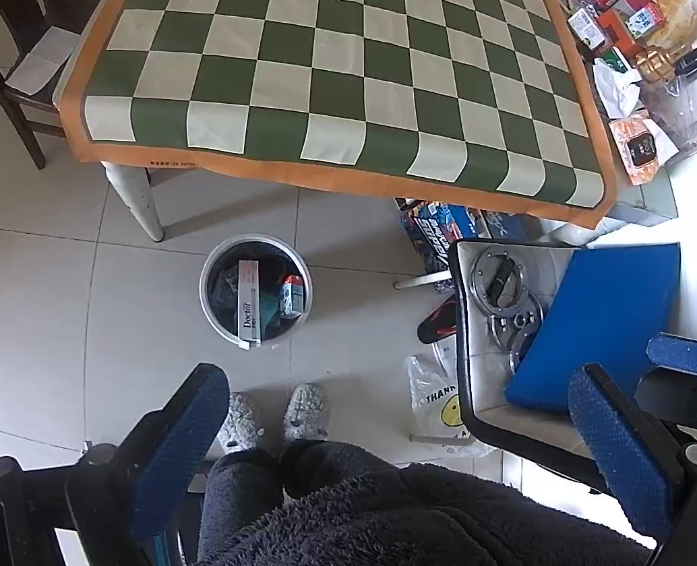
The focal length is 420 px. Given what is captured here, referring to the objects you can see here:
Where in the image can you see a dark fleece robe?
(393, 563)

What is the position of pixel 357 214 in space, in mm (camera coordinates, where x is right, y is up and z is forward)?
(28, 216, 1292)

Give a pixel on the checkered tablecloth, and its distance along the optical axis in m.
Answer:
[339,38], 0.529 m

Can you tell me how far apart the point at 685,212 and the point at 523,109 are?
511mm

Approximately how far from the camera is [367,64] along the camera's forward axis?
53.4 cm

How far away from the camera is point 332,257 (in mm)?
1242

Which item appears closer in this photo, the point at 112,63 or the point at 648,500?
the point at 648,500

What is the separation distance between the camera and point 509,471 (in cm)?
125.2

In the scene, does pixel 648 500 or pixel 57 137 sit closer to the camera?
pixel 648 500

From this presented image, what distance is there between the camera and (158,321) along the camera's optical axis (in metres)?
1.05

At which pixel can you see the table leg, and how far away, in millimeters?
(133,199), 748 millimeters

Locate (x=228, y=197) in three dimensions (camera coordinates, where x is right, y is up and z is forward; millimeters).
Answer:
(-361, 250, 1174)

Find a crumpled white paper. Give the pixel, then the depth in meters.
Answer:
(615, 88), 0.640 meters

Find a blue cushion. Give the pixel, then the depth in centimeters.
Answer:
[602,314], 77.3 centimeters

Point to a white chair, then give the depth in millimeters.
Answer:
(474, 422), 811 millimeters

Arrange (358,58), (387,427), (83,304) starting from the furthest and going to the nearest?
(387,427) > (83,304) > (358,58)

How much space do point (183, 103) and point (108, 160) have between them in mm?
158

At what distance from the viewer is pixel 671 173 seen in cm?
73.8

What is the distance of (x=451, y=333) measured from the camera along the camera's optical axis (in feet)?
4.26

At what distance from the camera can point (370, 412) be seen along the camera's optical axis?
1.19m

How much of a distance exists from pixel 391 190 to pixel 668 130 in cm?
65.5

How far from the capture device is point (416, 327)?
4.212 feet

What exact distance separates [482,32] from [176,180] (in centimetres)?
93.0
